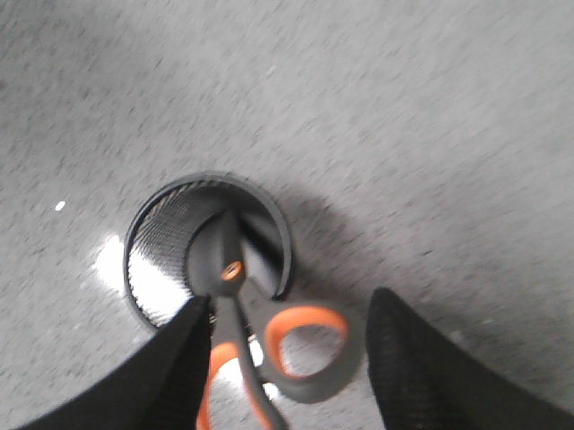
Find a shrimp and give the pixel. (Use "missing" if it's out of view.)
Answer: missing
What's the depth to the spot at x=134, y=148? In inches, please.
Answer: About 13 inches from the camera.
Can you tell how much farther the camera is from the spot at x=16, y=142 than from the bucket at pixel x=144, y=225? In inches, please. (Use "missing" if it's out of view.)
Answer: Depth difference is 4 inches.
